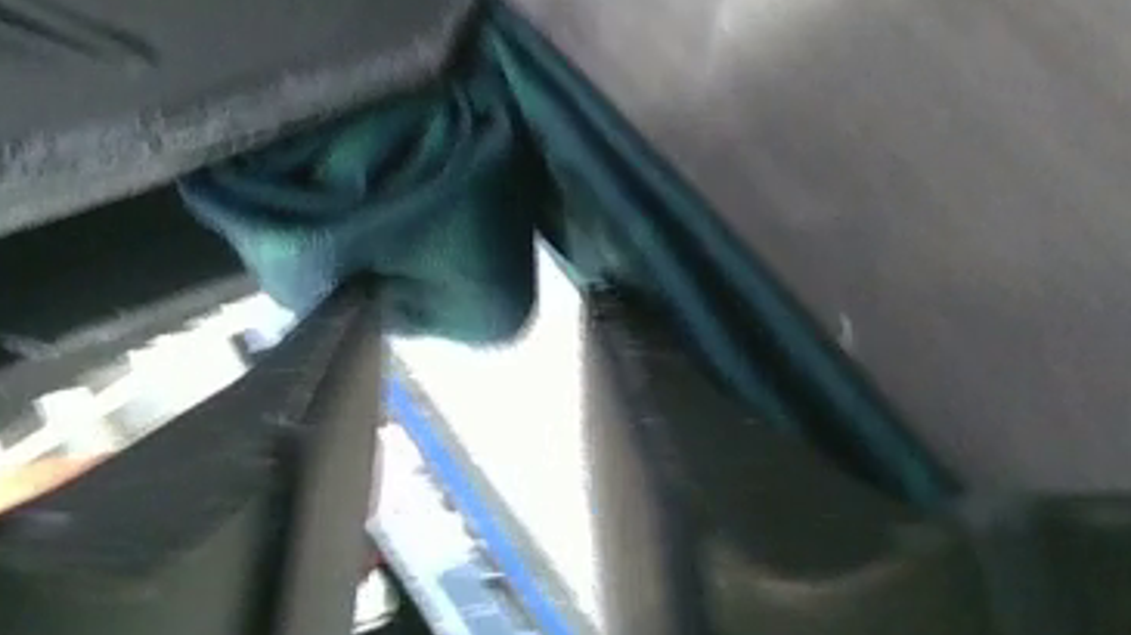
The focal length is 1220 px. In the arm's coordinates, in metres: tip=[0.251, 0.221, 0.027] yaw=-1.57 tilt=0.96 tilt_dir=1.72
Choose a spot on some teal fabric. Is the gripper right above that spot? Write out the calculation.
Teal fabric: pixel (426, 196)
Where the gripper would land: (486, 304)
Gap right in the picture ≈ -0.009 m
Gap up in the picture ≈ 0.015 m
Picture right, in the arm's axes = (cos(yaw), sin(yaw)) = (cos(-1.57), sin(-1.57)) = (0.001, -1.000)
Picture up, in the arm's axes = (-sin(yaw), cos(yaw)) = (1.000, 0.001)
Move = gap right * picture right + gap up * picture up = -0.009 * (0.001, -1.000) + 0.015 * (1.000, 0.001) = (0.015, 0.009) m
Target = tip + move = (0.251, 0.221) + (0.015, 0.009) = (0.266, 0.230) m
Length of the move = sqrt(0.015^2 + 0.009^2) = 0.017 m
Lined up (within 0.02 m)? 0.017 < 0.02, so yes
